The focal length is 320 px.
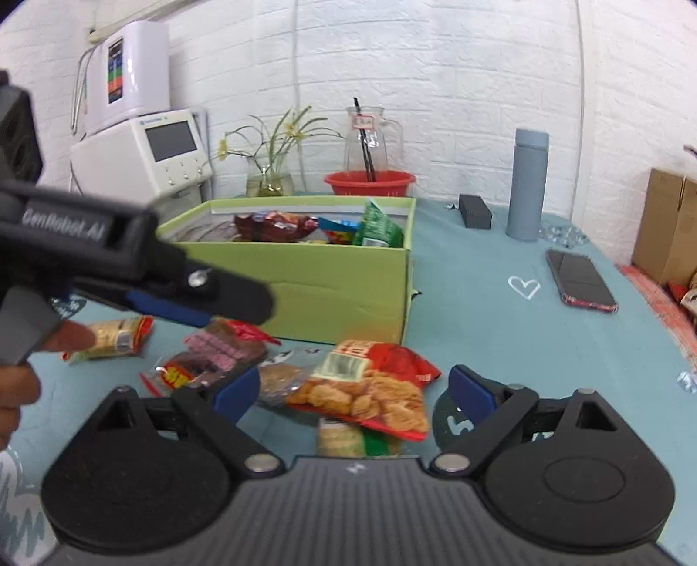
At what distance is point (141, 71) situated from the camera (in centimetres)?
53.7

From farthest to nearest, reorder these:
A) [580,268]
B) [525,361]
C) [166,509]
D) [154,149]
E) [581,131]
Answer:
[154,149]
[581,131]
[580,268]
[525,361]
[166,509]

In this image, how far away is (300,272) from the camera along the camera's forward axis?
0.792 feet

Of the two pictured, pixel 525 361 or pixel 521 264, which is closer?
pixel 525 361

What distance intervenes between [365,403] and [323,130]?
694 millimetres

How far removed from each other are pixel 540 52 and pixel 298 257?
2.292ft

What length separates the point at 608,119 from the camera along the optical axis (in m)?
0.49

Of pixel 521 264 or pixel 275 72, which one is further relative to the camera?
pixel 275 72

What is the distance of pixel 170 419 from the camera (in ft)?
0.25

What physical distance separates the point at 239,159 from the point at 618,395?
920 mm

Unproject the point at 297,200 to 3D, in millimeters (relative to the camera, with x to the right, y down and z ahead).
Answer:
(-75, -107, 380)

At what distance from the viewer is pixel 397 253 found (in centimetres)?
21.9

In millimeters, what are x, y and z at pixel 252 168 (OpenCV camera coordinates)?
(-236, -269, 663)

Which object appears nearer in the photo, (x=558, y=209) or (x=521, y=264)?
(x=521, y=264)

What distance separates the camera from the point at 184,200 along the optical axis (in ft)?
2.55

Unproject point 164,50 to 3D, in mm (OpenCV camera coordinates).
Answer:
(-526, -645, 576)

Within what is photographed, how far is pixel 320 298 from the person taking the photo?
24.9cm

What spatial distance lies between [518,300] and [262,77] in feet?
2.52

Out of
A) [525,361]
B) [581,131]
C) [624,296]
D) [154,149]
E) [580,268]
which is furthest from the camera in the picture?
[154,149]

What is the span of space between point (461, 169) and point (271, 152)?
0.41m

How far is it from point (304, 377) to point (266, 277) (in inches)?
3.98

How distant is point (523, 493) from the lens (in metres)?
0.04

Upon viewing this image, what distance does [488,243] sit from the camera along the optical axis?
47.4cm
